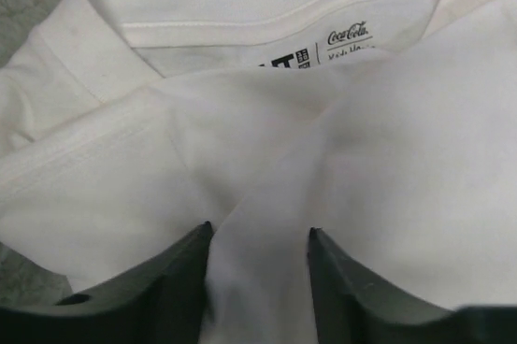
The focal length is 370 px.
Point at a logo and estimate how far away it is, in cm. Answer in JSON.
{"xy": [357, 30], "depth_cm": 15.6}
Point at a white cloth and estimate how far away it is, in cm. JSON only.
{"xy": [136, 123], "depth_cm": 14.5}
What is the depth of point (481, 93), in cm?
15.1
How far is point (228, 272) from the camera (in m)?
0.136
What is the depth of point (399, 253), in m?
0.145
